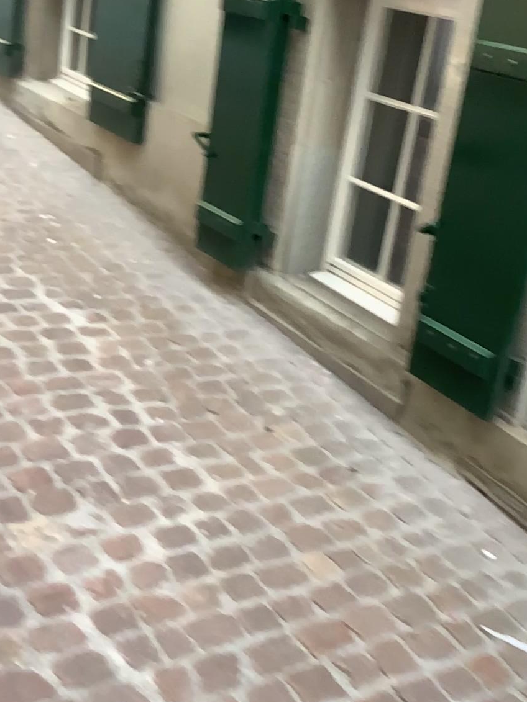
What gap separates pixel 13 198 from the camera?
165 inches

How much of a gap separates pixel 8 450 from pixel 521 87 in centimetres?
150

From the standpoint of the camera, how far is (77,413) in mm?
2644

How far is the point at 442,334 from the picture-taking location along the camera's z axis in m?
2.70

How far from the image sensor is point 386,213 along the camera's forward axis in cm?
343

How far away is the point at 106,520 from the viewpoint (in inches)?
87.6

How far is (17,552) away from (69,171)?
2.92 meters

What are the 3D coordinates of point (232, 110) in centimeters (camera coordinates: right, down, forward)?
(-11, -82, 340)

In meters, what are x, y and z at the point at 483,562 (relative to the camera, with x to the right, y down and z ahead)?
(0.52, 0.49, 2.32)

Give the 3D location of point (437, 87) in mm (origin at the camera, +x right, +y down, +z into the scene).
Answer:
(599, -911, 3389)

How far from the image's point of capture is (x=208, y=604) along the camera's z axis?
2.03 m

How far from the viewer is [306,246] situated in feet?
11.4

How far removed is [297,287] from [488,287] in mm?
1073

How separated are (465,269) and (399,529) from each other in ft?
2.22

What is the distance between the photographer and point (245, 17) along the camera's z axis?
3.31 metres

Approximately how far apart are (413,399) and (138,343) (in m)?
0.87

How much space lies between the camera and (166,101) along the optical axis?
13.8 feet
